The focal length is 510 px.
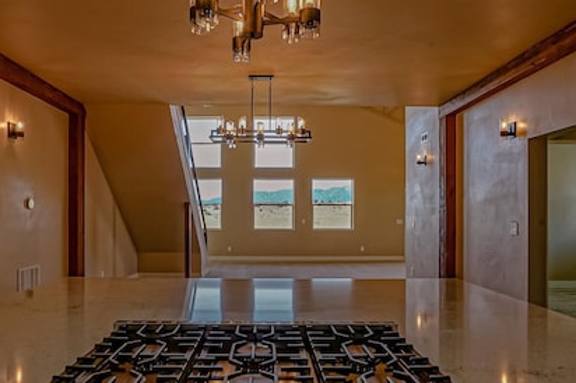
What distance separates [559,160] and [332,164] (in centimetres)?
541

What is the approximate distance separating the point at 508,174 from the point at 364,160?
303 inches

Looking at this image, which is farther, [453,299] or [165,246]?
[165,246]

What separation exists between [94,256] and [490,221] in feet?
16.3

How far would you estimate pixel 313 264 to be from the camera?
1174cm

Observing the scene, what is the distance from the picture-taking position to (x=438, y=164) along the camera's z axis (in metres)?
6.65

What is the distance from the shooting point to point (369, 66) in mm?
4629

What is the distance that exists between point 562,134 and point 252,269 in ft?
23.1

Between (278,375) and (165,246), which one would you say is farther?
(165,246)

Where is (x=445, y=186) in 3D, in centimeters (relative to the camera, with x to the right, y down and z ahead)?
(196, -6, 641)

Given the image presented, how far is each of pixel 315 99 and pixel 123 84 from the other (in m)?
2.21

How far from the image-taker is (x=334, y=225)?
41.5 ft

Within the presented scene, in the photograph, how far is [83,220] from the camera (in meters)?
6.12

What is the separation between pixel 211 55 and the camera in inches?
167

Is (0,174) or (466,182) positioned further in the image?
(466,182)

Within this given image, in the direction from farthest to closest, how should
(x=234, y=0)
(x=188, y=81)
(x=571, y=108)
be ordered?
(x=188, y=81) → (x=571, y=108) → (x=234, y=0)

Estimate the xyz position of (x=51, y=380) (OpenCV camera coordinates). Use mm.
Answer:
(-534, 427, 1104)

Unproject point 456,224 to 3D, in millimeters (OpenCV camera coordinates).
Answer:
(2092, 415, 6359)

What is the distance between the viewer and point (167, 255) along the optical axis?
9.17 m

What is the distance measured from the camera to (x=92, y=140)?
6.80 meters

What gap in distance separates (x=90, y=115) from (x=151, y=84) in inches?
64.9

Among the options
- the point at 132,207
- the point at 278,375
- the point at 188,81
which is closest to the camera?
the point at 278,375

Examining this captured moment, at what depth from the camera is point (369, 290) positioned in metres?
2.41
